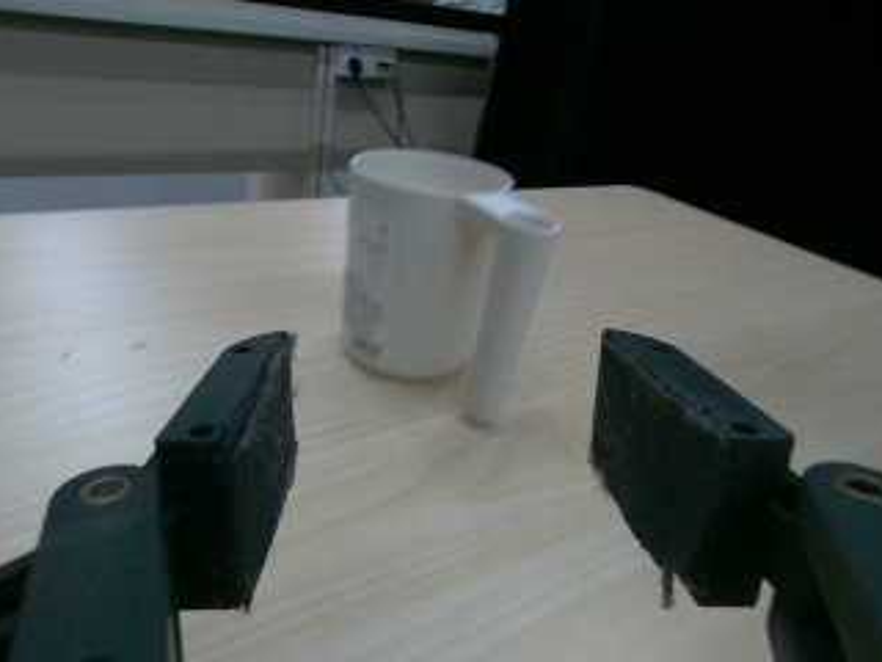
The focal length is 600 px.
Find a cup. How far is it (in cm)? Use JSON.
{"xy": [450, 241], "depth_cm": 24.9}
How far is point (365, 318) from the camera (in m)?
0.276
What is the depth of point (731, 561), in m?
0.072
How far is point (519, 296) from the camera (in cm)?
23.0
